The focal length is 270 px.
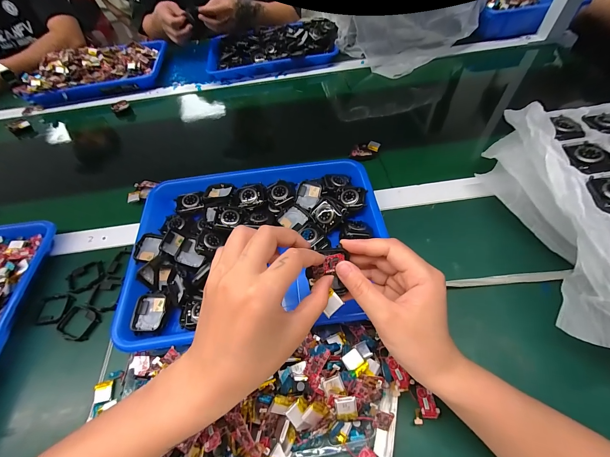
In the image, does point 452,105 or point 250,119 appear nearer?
point 250,119

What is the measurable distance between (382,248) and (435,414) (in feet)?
0.554

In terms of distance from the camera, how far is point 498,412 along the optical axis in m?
0.198

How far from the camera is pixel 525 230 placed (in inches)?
13.77

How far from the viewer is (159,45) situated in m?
0.775

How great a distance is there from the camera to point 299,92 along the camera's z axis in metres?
0.732

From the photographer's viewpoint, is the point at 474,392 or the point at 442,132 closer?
the point at 474,392

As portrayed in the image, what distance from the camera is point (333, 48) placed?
2.187ft

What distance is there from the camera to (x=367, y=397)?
0.813 feet

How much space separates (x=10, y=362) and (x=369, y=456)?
433 millimetres

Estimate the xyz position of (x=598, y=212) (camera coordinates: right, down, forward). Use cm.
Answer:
(28.7, -1.6, 26.7)

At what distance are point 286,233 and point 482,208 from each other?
310mm

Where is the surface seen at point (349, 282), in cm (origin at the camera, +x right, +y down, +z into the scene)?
(3.7, 4.5, 22.4)

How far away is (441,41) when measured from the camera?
650mm

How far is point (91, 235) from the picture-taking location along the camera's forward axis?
1.394 ft

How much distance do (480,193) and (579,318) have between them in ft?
0.594

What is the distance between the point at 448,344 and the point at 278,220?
243mm

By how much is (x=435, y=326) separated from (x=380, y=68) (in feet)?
2.083

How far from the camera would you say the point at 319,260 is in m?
0.221

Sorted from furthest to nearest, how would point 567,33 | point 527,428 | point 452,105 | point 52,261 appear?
point 452,105 > point 567,33 > point 52,261 > point 527,428

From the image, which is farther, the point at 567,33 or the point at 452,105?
the point at 452,105

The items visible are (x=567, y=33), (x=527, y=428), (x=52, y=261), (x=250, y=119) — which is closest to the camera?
(x=527, y=428)

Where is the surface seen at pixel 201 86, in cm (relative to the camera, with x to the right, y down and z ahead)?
(-25.4, -34.9, 66.9)
